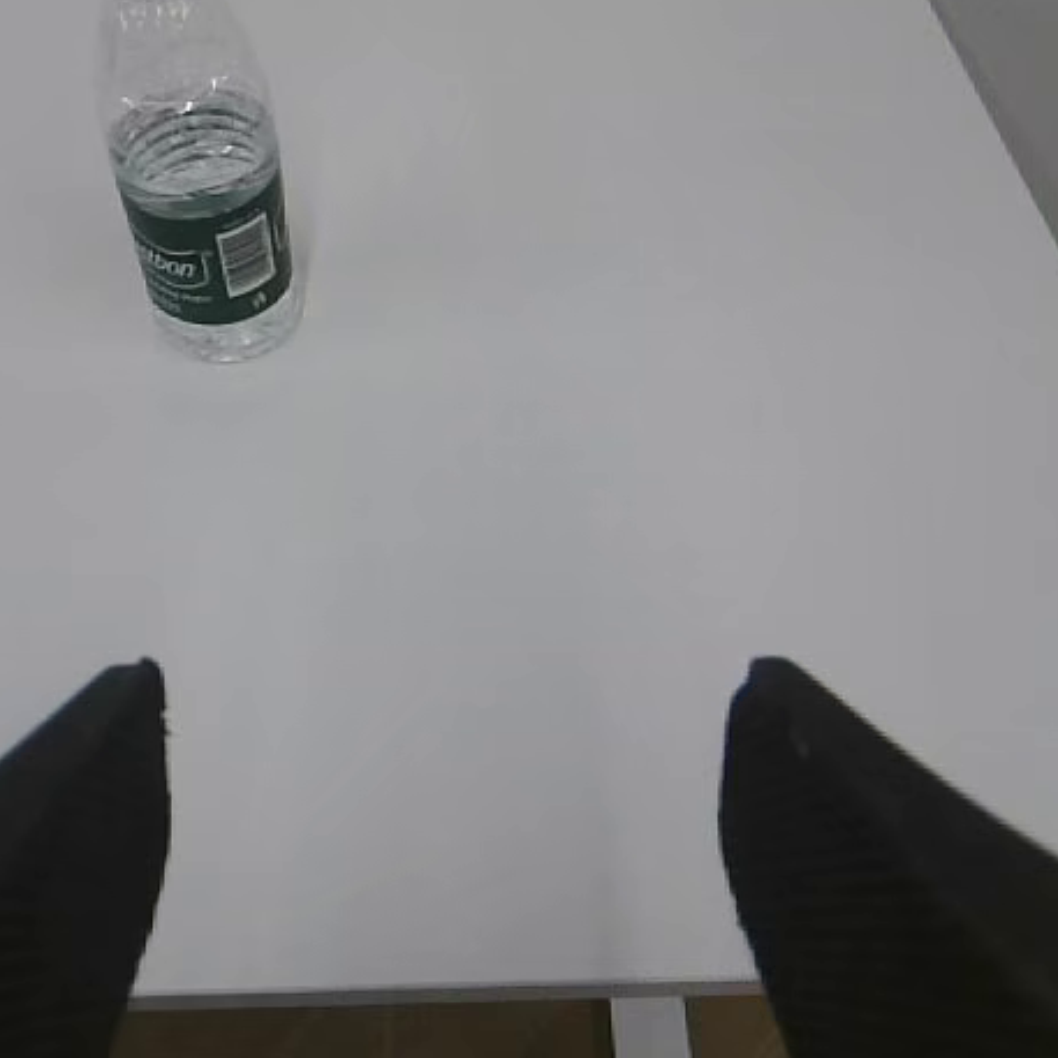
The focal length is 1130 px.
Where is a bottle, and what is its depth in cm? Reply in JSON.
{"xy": [181, 86], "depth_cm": 36.9}
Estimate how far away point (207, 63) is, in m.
0.371
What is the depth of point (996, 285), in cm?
47.8
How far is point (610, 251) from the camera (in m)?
0.494
